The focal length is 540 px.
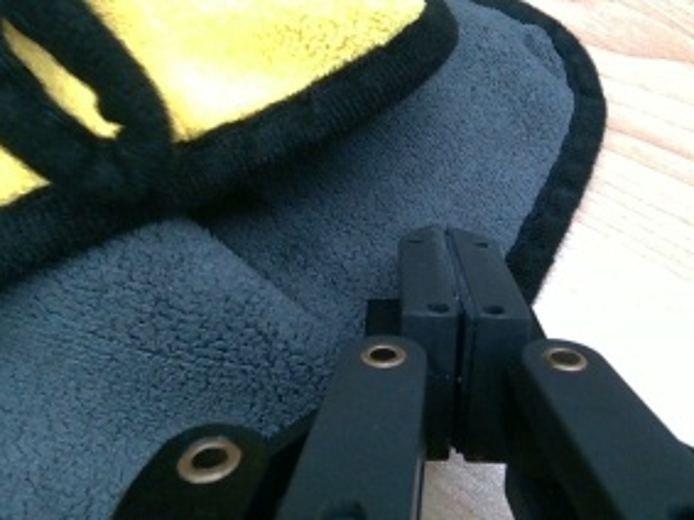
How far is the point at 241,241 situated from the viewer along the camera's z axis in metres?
0.104

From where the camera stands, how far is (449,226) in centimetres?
10.1

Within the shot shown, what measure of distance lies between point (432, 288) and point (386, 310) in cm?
1.1

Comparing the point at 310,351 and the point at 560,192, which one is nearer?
the point at 310,351

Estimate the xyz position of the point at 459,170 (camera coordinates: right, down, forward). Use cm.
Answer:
(2.5, -2.0, 11.5)

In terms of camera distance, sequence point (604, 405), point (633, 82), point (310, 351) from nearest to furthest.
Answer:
point (604, 405) < point (310, 351) < point (633, 82)

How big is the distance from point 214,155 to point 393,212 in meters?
0.036

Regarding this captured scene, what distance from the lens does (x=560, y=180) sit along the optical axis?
114mm

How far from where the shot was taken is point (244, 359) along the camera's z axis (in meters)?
0.092

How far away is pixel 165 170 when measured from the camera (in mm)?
101

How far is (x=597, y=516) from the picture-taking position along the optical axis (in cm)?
4.9

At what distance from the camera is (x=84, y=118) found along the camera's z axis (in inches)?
4.17

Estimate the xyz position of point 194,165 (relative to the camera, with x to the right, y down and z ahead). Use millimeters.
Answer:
(-28, -18, 102)

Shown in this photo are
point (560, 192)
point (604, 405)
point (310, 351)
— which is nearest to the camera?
point (604, 405)

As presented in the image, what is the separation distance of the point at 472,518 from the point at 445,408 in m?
0.034

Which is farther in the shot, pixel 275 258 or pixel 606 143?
pixel 606 143

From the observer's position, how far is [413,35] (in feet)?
0.365

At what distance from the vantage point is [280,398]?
9.0cm

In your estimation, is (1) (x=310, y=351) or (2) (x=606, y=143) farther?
(2) (x=606, y=143)

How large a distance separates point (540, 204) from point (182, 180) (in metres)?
0.072

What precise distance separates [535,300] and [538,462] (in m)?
0.052

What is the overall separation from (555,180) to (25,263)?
0.105 meters

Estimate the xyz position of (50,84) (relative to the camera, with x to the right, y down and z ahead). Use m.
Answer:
(-0.057, -0.034, 0.108)
